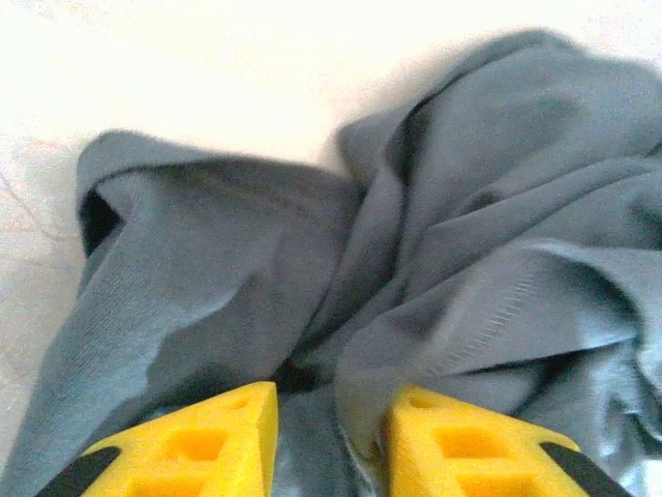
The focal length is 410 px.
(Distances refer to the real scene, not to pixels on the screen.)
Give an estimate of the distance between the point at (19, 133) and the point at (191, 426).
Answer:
approx. 98 mm
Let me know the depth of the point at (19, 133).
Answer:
approx. 112 mm
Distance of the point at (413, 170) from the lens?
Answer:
approx. 159 mm
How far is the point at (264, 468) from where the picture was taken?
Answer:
approx. 77 mm
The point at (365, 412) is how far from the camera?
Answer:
approx. 80 mm
